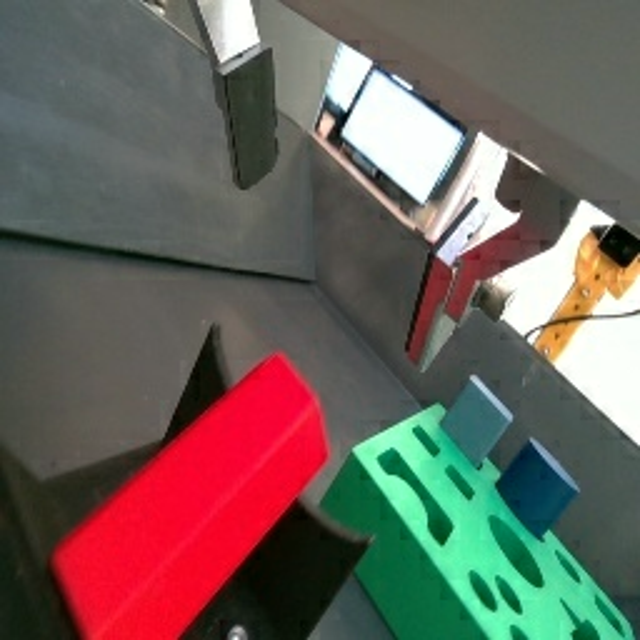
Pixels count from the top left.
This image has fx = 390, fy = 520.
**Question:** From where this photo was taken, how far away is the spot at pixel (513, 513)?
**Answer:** 371 millimeters

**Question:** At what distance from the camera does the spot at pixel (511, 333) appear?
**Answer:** 549 millimeters

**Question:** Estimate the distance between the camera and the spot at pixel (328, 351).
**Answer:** 511 millimeters

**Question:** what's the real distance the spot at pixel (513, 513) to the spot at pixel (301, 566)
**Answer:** 273 millimeters

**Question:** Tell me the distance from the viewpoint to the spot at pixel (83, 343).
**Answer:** 260 millimeters

